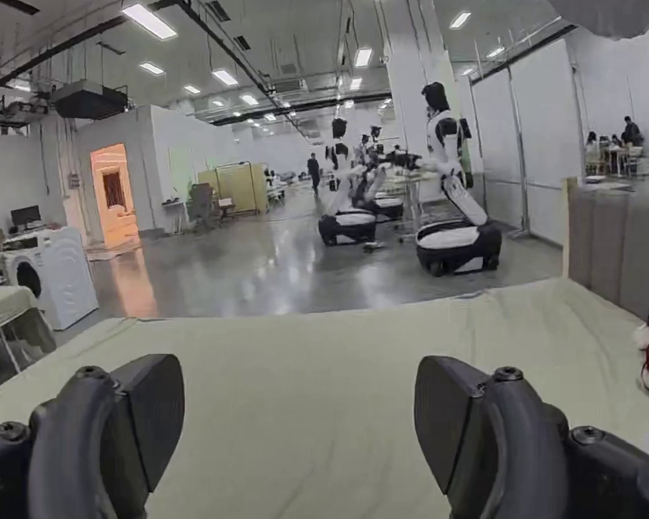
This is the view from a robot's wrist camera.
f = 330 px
the surface at (x=361, y=274) camera depth	3.0 m
camera depth of the surface at (x=170, y=313)	2.6 m
the surface at (x=196, y=258) distance to camera	4.5 m
the surface at (x=21, y=346) / the surface at (x=196, y=258) distance	3.0 m
